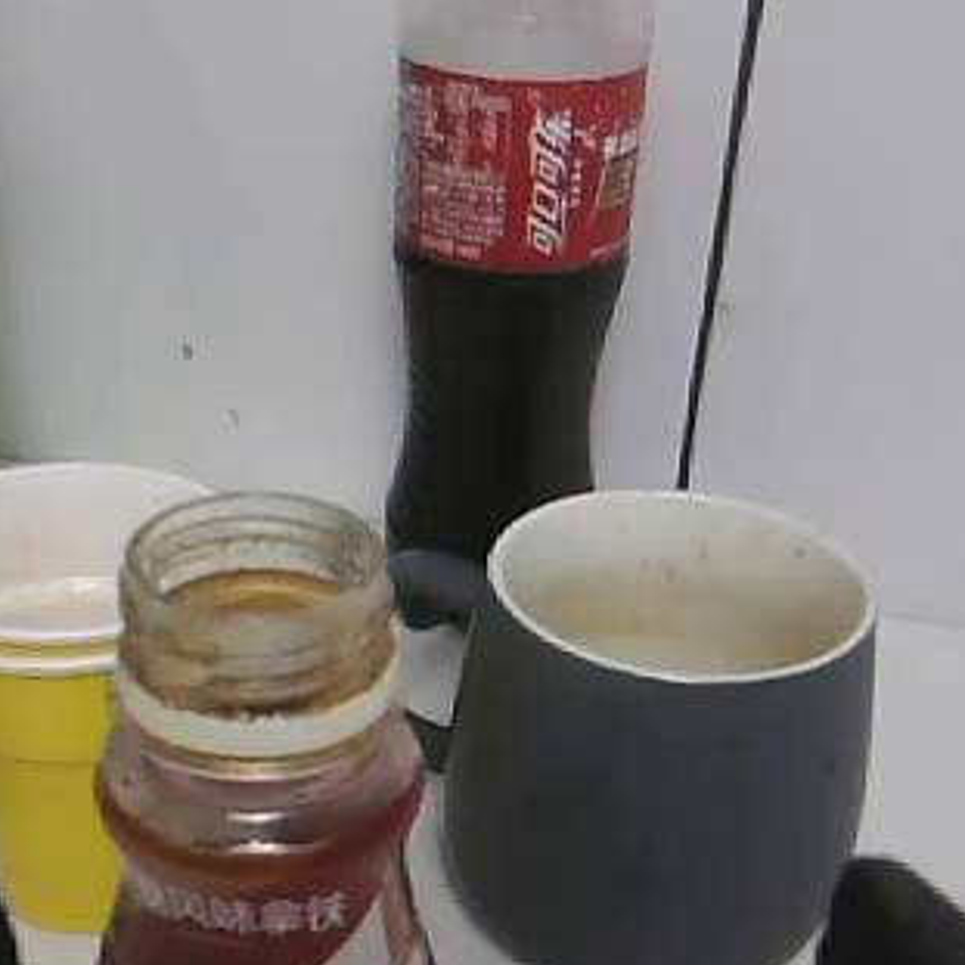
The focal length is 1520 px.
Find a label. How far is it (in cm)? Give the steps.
Location: (516, 172)
Edge pixels: (402, 165), (634, 172)
Apparent size = sqrt((634 - 402)^2 + (172 - 165)^2) = 232 px
Actual size: about 5.5 cm
Distance = focal length * actual size / apparent size = 1520 * 5.5 / 232 = 36.0 cm
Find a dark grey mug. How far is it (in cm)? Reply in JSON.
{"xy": [662, 724], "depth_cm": 27.6}
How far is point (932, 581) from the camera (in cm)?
44.4
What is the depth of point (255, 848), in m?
0.158
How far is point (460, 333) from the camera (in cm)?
37.6
